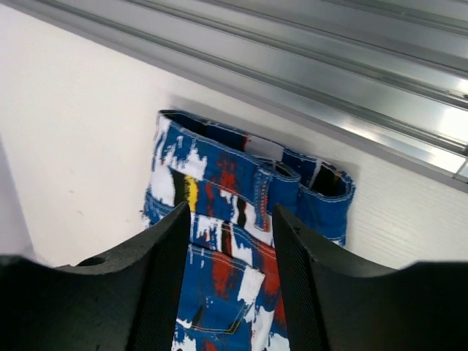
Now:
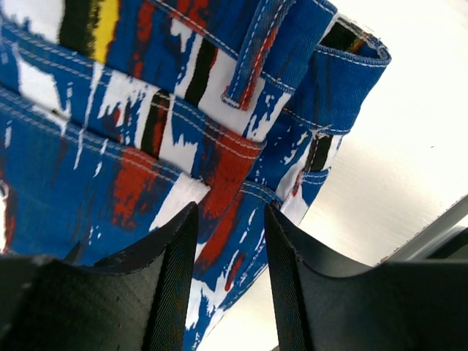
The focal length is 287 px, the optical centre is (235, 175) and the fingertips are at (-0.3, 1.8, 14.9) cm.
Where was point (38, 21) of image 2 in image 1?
[165, 198]
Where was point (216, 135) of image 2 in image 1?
[256, 245]
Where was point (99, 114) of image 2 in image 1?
[197, 236]
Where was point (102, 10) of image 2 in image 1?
[190, 188]
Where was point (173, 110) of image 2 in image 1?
[233, 231]
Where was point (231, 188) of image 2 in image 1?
[274, 276]
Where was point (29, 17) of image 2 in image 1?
[161, 197]
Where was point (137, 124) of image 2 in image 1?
[217, 239]
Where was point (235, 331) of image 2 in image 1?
out of view
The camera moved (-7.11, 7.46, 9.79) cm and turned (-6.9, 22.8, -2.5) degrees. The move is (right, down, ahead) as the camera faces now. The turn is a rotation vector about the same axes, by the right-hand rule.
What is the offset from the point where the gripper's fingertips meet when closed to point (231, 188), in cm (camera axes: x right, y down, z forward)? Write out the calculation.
Match in image 1: (274, 276)
Lens distortion: small
With the camera's turn undone = (274, 276) rotated by (6.9, -22.8, 2.5) degrees = (155, 240)
Parallax in x = 155 - 231 = -76 px
Pixels from centre = 155 - 235 = -80 px
Depth = (focal length * move right - pixels from centre * move ahead) / parallax = (287 * (-7.11) - (-80) * 9.79) / (-76) = (-2040.57 - (-783.2)) / (-76) = -1257.37 / (-76) = 16.5 cm
Right of the camera = (x - centre x) * depth / focal length = (231 - 235) * 16.5 / 287 = -0.2 cm
Down from the camera = (y - centre y) * depth / focal length = (188 - 175) * 16.5 / 287 = 0.7 cm
From the fingertips = (right, down, depth) - fingertips = (-0.2, 0.7, 16.5) - (-0.3, 1.8, 14.9) = (0.1, -1.1, 1.6) cm
Would closing now pinch that exact spot? no
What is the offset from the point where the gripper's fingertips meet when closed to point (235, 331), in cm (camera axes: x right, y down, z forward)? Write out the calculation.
Match in image 1: out of view, so can't triangulate
Estimated depth ≈ 32.2 cm
Right of the camera ≈ 0.0 cm
Down from the camera ≈ 17.7 cm
From the fingertips = (right, down, depth) - fingertips = (0.0, 17.7, 32.2) - (-0.3, 1.8, 14.9) = (0.3, 15.9, 17.3) cm
Would closing now pinch that exact spot? no
